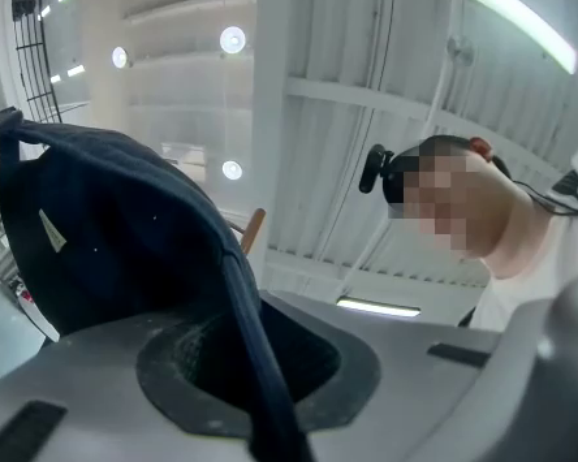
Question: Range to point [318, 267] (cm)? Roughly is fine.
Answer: 266

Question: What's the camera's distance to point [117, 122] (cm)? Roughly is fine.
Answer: 430

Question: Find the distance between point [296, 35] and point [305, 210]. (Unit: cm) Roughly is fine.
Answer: 163

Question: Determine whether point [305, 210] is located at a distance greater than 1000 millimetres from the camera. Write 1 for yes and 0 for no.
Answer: 1

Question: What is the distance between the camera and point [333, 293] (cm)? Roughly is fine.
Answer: 301

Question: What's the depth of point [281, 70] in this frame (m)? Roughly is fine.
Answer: 1.01

